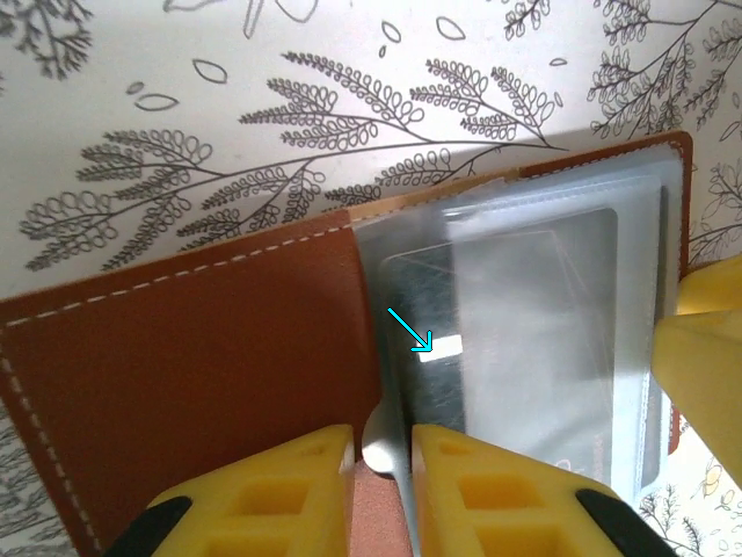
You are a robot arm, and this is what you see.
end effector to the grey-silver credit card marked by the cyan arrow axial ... 8 mm
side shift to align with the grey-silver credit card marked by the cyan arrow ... right 9 mm
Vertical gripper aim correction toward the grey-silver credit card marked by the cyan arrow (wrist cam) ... up
